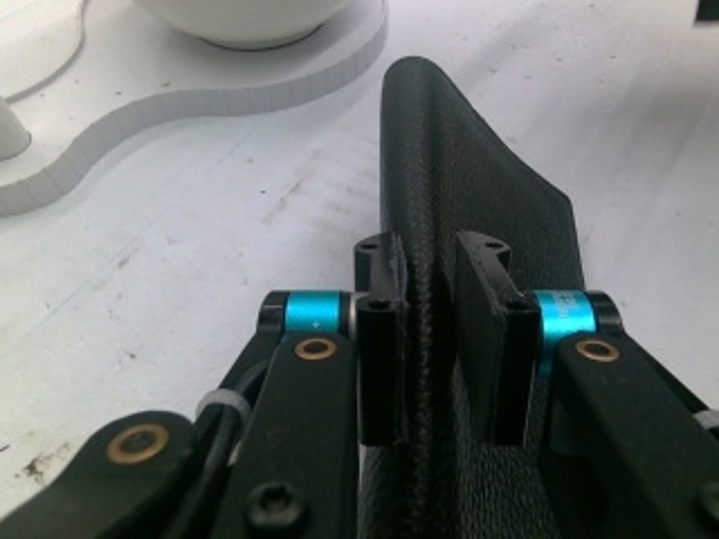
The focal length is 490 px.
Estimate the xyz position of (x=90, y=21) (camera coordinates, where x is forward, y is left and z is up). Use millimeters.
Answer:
(265, 142, 132)

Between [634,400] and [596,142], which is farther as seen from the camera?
[596,142]

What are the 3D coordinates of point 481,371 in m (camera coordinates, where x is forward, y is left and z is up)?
(0.089, -0.023, -0.019)

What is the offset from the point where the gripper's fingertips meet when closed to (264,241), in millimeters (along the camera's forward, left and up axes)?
(86, 54, 19)

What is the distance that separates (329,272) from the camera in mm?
190

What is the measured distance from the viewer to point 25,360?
0.561ft

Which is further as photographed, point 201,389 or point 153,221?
point 153,221

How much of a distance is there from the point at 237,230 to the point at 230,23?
0.10 meters

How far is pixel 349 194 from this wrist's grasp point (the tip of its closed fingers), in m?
0.11

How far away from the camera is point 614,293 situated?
185mm

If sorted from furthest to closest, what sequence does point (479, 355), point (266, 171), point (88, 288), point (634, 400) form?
point (266, 171)
point (88, 288)
point (479, 355)
point (634, 400)

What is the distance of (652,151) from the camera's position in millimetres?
229

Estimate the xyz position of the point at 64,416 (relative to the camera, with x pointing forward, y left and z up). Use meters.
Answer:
(0.160, 0.094, -0.047)

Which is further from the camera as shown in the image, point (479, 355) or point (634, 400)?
point (479, 355)

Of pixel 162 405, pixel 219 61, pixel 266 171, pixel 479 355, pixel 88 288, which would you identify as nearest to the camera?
pixel 479 355

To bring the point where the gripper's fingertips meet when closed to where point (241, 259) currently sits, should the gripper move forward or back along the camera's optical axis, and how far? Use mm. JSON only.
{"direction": "forward", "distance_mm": 81}

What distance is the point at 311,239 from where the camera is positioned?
0.20m

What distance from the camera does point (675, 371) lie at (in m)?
0.17

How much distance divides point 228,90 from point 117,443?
0.20 m

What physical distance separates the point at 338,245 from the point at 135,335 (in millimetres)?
81

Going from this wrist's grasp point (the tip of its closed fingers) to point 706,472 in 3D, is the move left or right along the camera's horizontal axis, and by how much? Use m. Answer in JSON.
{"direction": "right", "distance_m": 0.020}

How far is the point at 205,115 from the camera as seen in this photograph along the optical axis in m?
0.24

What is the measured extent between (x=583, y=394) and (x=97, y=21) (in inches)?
11.86

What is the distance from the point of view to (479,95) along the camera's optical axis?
25.2 centimetres

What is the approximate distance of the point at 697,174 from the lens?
0.22 m

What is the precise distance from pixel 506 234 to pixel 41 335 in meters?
0.17

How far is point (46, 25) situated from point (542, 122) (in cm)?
27.4
